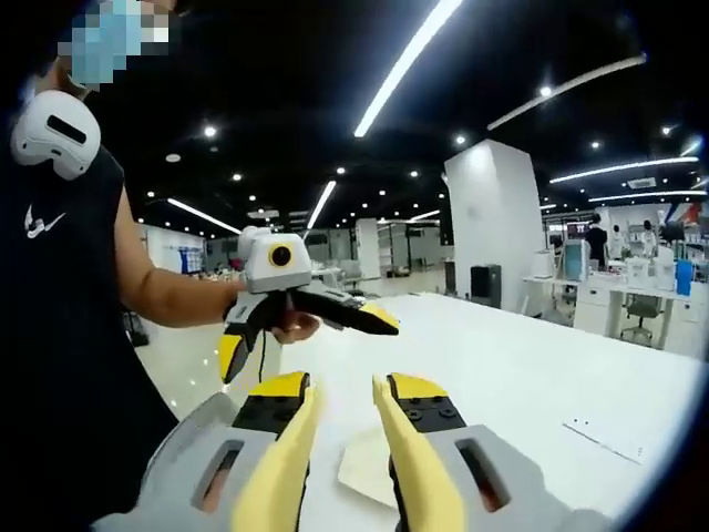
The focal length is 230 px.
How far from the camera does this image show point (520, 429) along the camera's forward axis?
12.14 inches

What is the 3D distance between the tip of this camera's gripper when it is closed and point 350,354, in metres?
0.773

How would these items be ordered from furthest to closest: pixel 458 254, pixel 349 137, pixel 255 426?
pixel 458 254 → pixel 349 137 → pixel 255 426

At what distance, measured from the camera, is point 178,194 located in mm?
3674

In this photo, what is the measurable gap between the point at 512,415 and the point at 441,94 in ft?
9.146

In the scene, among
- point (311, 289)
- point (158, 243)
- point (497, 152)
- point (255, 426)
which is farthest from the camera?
point (158, 243)

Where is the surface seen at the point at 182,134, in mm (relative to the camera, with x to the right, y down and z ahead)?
(-2172, -1779, 2060)

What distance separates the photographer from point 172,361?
2.363 metres

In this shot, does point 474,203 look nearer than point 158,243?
Yes

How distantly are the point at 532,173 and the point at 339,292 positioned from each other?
380.6cm

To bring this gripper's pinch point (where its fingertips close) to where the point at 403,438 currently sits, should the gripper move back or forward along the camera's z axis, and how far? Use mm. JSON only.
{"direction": "back", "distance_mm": 75}

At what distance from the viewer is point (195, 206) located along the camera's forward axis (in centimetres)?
442.8

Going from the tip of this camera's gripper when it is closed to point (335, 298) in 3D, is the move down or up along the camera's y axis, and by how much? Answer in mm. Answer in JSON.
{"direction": "up", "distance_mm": 25}

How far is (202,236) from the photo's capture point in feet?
20.326

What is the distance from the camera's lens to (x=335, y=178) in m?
4.290

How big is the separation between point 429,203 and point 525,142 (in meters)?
3.048

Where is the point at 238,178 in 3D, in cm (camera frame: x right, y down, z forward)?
(-199.7, -167.0, 364.7)

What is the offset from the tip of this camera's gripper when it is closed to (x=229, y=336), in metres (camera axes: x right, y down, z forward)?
(-0.118, 0.002, 0.057)

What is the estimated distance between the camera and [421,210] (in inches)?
216.64

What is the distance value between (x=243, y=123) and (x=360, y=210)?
3836mm

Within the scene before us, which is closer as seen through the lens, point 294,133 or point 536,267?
point 536,267

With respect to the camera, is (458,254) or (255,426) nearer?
(255,426)

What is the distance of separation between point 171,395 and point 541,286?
4.578 m

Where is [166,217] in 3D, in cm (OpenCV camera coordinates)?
(-473.7, -139.8, 458.8)

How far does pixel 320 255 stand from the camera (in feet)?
19.223

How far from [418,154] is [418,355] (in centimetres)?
350.1

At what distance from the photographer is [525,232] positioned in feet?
7.986
